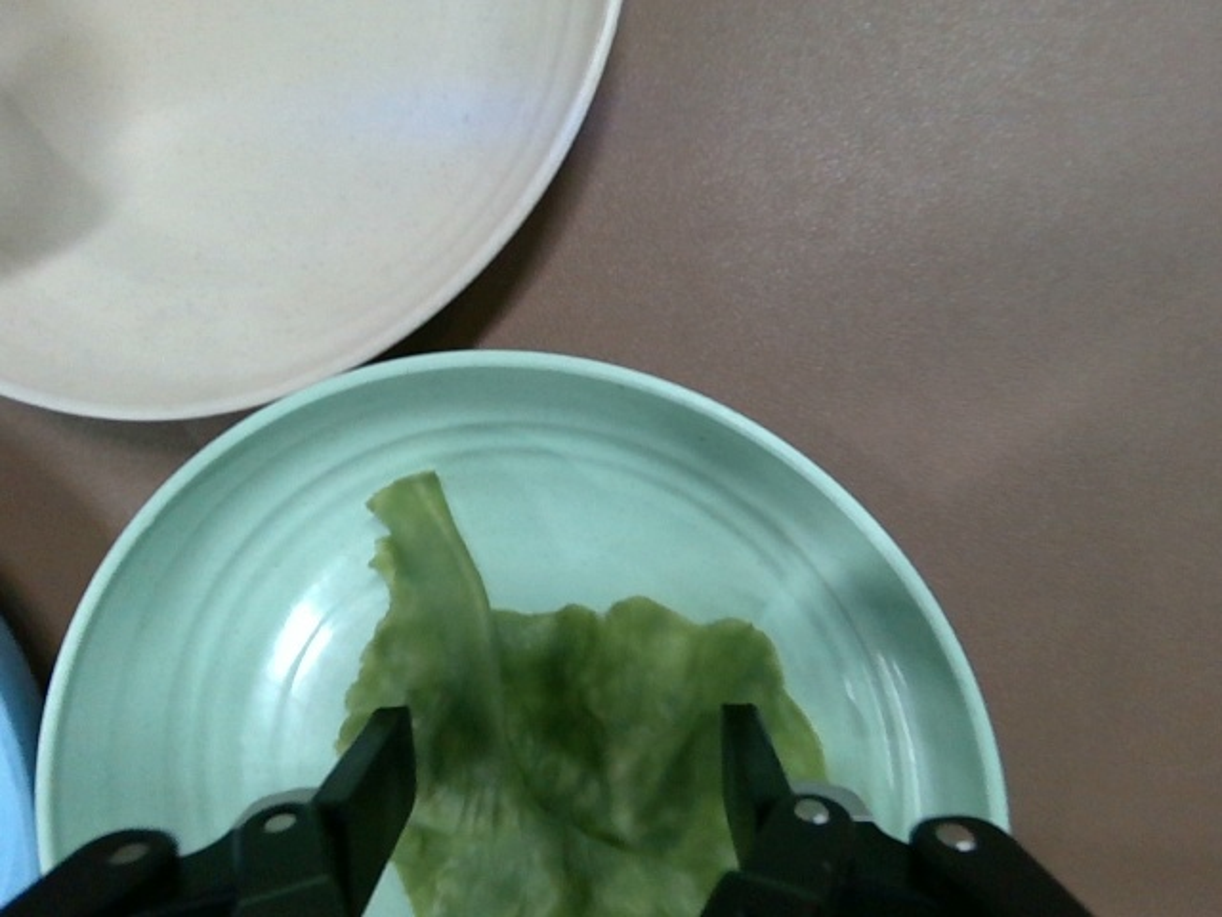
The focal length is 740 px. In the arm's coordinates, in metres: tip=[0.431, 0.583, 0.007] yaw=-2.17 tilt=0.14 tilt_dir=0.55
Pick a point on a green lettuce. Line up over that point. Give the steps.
Green lettuce: at (573, 709)
Going straight down, the gripper lands at: (567, 730)
Gap right in the image ≈ 0.002 m
Gap up in the image ≈ 0.005 m
Image right, in the arm's axes = (cos(yaw), sin(yaw)) = (cos(-2.17), sin(-2.17)) = (-0.564, -0.826)
Image up, in the arm's axes = (-sin(yaw), cos(yaw)) = (0.826, -0.564)
Move = gap right · image right + gap up · image up = 0.002 · (-0.564, -0.826) + 0.005 · (0.826, -0.564) = (0.003, -0.004) m
Target = tip + move = (0.431, 0.583) + (0.003, -0.004) = (0.434, 0.579) m
Length of the move = √(0.003² + (-0.004)²) = 0.005 m
Lined up before the move (within 0.02 m)? 0.005 < 0.02, so yes
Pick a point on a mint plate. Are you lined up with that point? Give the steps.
Mint plate: at (669, 459)
Going straight down, the gripper lands at: (567, 730)
Gap right in the image ≈ 0.023 m
Gap up in the image ≈ 0.060 m
Image right, in the arm's axes = (cos(yaw), sin(yaw)) = (cos(-2.17), sin(-2.17)) = (-0.564, -0.826)
Image up, in the arm's axes = (-sin(yaw), cos(yaw)) = (0.826, -0.564)
Move = gap right · image right + gap up · image up = 0.023 · (-0.564, -0.826) + 0.060 · (0.826, -0.564) = (0.037, -0.053) m
Target = tip + move = (0.431, 0.583) + (0.037, -0.053) = (0.468, 0.530) m
Length of the move = √(0.037² + (-0.053)²) = 0.065 m
Lined up (within 0.02 m)? 0.065 ≥ 0.02, so no
